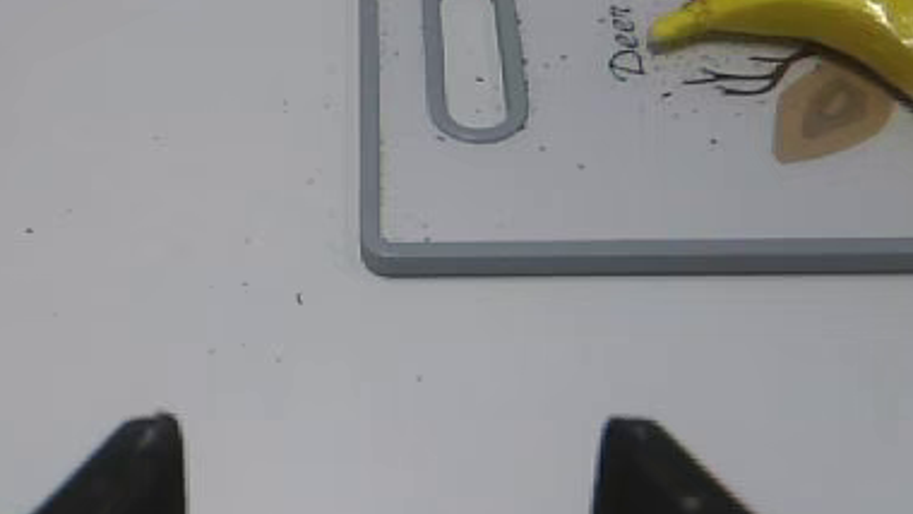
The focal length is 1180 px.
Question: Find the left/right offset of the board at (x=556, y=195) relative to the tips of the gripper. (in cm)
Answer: right: 6.7cm

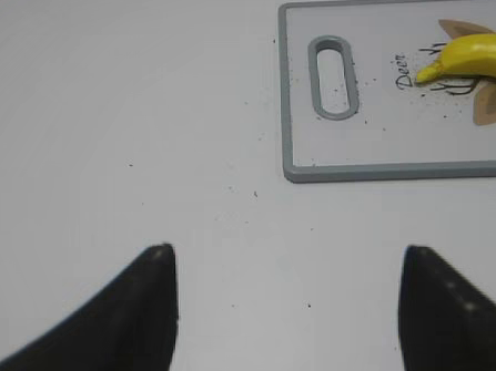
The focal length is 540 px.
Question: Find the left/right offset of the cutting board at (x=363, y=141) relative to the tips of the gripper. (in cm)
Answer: right: 6.5cm

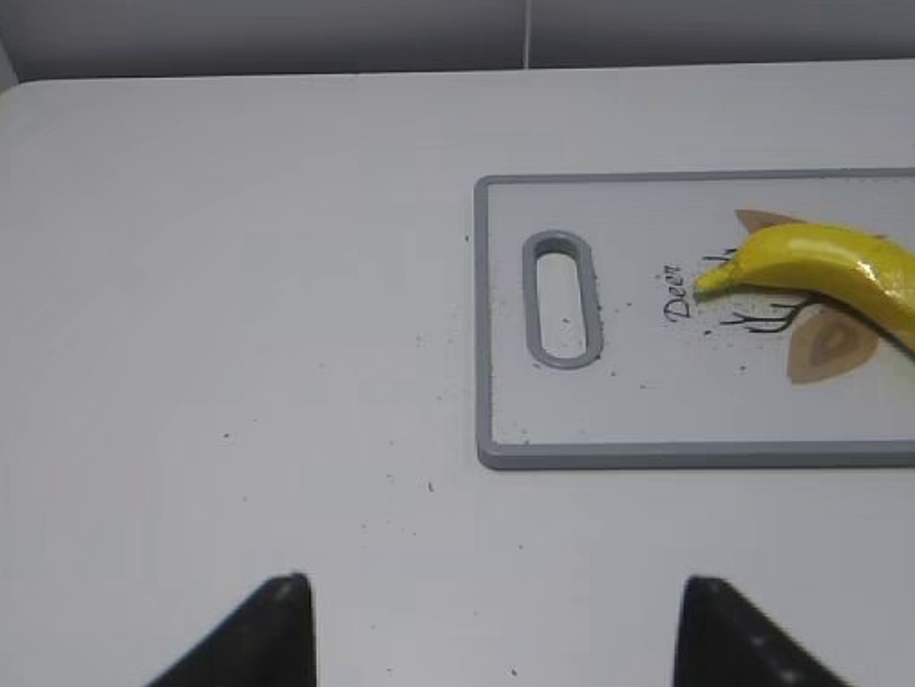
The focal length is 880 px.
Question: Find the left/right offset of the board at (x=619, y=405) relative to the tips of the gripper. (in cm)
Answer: right: 6.6cm

